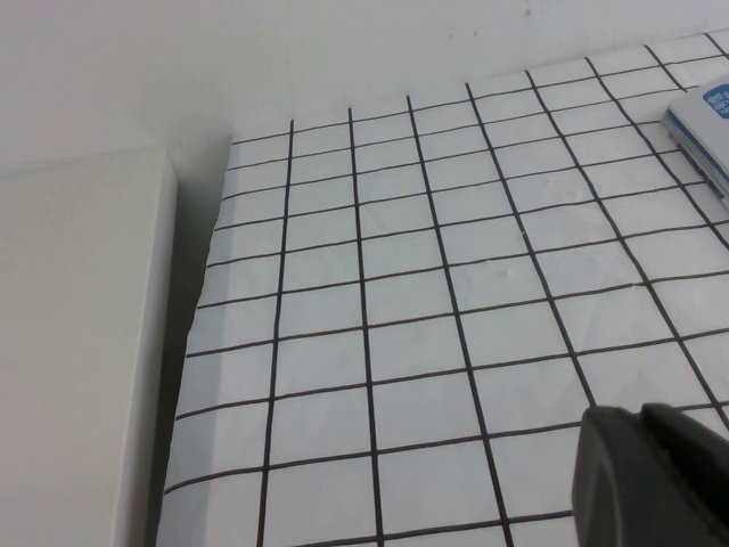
What is the distance between the camera and point 525,141? Report lengths in centimetres. Leave out the unit.

49.4

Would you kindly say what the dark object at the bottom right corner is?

Probably part of the gripper.

Less than 10 centimeters between the lens and point 705,402?

nope

The gridded counter at 399,343 — depth? Report lengths in centimetres. Leave out the unit.

36.6

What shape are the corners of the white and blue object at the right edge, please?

The visible corner of the object looks slightly rounded.

How distant is the gridded counter at 399,343 from point 525,141? Report lengths in centimetres. Leave out the unit.

20.9

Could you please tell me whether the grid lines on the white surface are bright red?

No, they are black.

